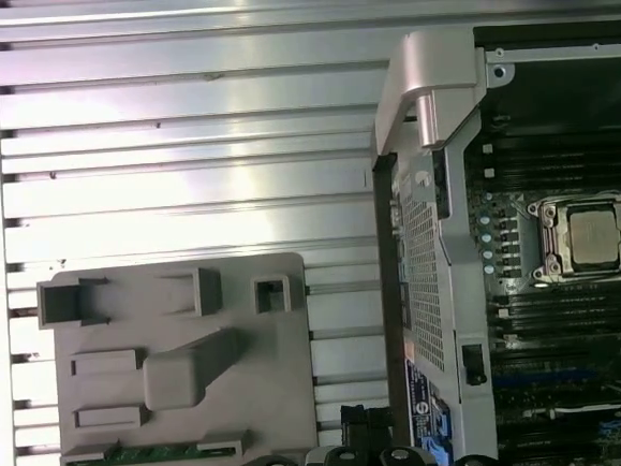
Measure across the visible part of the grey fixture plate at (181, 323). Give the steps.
True span ~ 21.7 cm
Edge pixels: (57, 396), (312, 371)
Apparent span = sqrt((312 - 57)**2 + (396 - 371)**2) = 256 px
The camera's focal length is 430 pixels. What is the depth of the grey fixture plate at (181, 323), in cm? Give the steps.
Depth = focal length * true span / apparent span = 430 * 21.7 / 256 = 36.4 cm
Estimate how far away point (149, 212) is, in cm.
37.3
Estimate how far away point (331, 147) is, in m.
0.377
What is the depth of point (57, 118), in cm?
37.3
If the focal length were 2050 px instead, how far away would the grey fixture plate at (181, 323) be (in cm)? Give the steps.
Depth = focal length * true span / apparent span = 2050 * 21.7 / 256 = 173.8 cm
